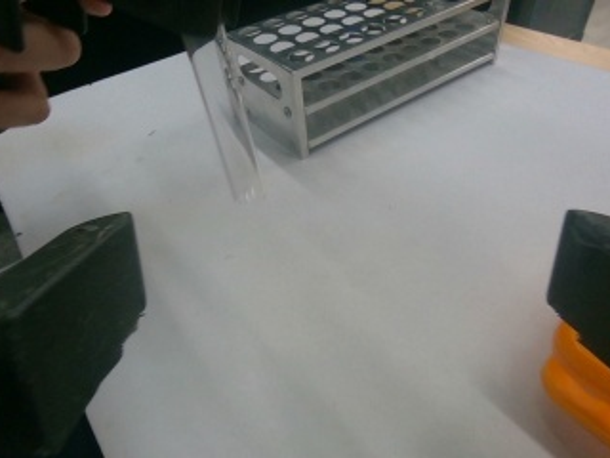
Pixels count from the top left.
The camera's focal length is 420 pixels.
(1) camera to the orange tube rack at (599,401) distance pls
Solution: 153 mm
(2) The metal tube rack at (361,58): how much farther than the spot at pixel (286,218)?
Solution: 44 mm
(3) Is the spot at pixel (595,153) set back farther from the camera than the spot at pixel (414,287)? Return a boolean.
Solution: true
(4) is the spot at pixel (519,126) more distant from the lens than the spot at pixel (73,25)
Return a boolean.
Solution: true
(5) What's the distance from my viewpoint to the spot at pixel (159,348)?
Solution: 224 mm
